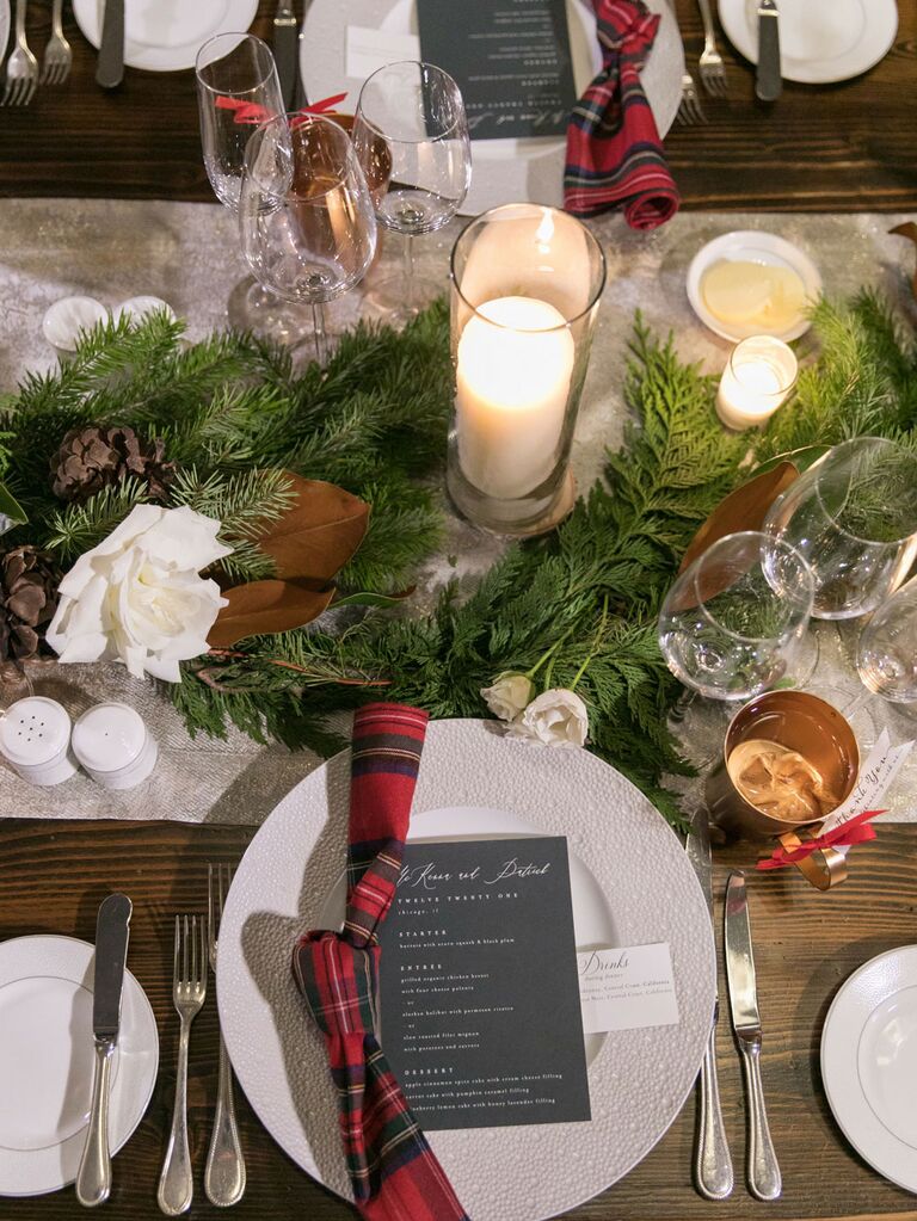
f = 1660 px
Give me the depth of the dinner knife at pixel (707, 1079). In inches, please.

38.1

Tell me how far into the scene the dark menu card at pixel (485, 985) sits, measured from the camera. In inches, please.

38.4

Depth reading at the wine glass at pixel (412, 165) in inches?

43.3

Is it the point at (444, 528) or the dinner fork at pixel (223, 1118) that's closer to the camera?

dinner fork at pixel (223, 1118)

